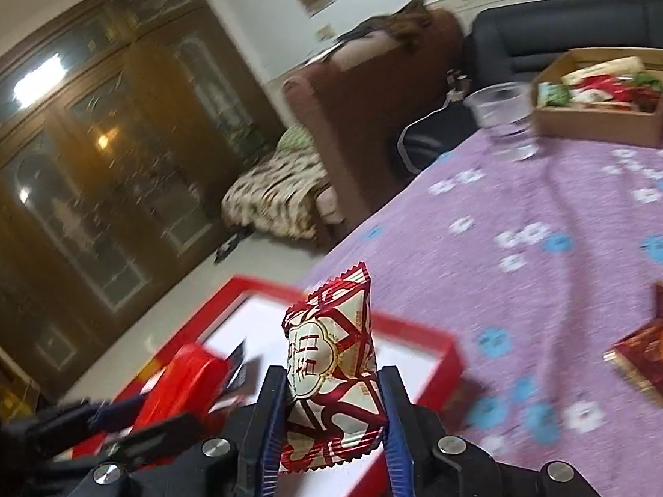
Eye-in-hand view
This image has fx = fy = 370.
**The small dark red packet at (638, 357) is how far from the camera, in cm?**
13.8

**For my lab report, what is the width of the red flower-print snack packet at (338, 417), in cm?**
2.9

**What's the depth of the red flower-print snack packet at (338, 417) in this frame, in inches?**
4.3

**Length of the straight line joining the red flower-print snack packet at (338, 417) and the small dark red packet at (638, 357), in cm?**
15.9

